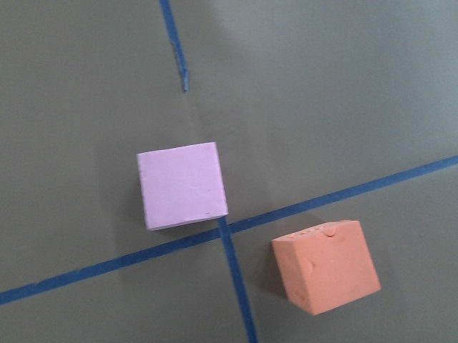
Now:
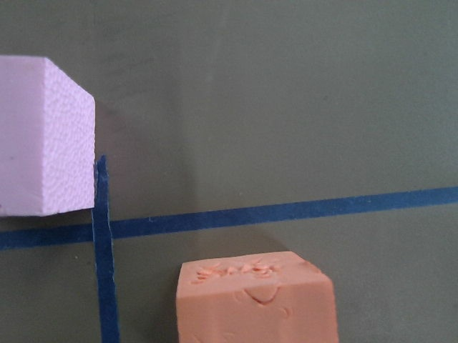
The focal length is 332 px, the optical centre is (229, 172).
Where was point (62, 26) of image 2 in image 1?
[119, 127]
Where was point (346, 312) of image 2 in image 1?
hidden
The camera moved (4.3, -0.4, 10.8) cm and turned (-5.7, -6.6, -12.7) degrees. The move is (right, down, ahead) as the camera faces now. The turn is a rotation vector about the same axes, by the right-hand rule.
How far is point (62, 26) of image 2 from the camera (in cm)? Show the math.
In image 1: (119, 127)
Lens distortion: small
Without the rotation = (119, 127) rotated by (5.7, 6.6, 12.7) degrees = (174, 76)
Parallax in x = 174 - 62 = 112 px
Pixels from centre = 174 - 229 = -55 px
Depth = (focal length * move right - pixels from centre * move ahead) / parallax = (332 * 4.3 - (-55) * 10.8) / 112 = (1427.6 - (-594)) / 112 = 2021.6 / 112 = 18.1 cm
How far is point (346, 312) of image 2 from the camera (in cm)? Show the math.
In image 1: hidden, so can't triangulate
Depth by eye: about 18.6 cm
